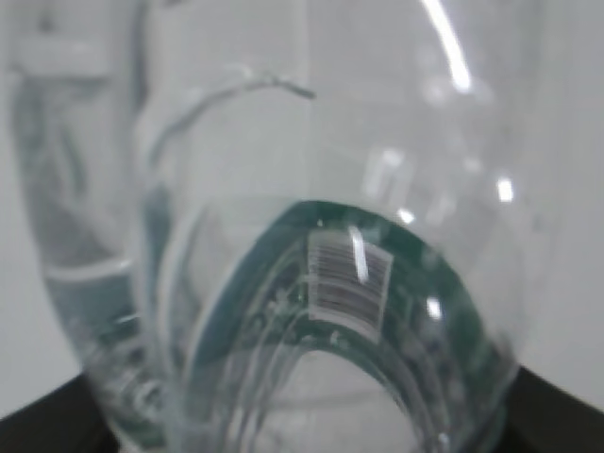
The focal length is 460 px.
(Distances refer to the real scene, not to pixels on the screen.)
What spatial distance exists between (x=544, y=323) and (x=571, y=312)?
0.014 m

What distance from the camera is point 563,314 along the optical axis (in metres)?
0.239

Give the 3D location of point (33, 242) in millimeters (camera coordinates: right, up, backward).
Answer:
(-174, -21, -300)

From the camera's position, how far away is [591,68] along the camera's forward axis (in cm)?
25.2

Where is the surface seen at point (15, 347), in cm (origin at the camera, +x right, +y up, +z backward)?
(-18.1, -8.7, -29.3)

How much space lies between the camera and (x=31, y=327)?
30.6 cm

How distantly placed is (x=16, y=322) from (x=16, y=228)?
59mm

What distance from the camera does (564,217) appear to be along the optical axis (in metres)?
0.248

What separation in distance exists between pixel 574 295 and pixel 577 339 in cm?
2.1

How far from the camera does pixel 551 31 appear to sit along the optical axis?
0.270 meters

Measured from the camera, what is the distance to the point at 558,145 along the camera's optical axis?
0.852ft

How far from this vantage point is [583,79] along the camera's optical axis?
254mm

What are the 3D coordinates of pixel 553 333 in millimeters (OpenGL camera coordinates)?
(128, -64, -241)

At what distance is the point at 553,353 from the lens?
0.239m

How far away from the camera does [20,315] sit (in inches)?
11.62
